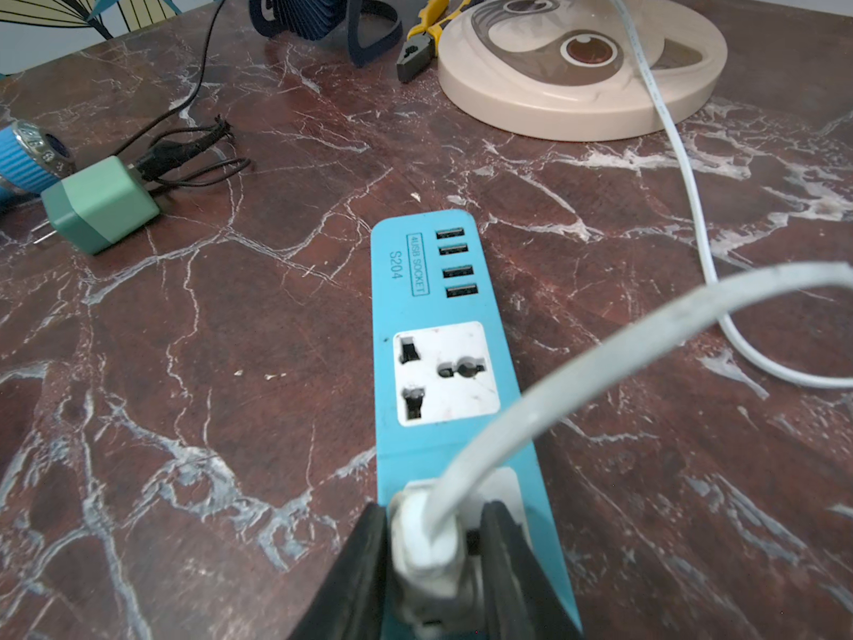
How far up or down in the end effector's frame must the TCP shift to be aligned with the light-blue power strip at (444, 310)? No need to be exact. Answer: Go 0.03 m up.
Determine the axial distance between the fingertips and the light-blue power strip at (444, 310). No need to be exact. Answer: Estimated 0.06 m.
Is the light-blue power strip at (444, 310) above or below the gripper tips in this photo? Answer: In the photo, the light-blue power strip at (444, 310) is above the gripper tips.
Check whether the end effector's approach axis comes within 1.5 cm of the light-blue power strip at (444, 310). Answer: no
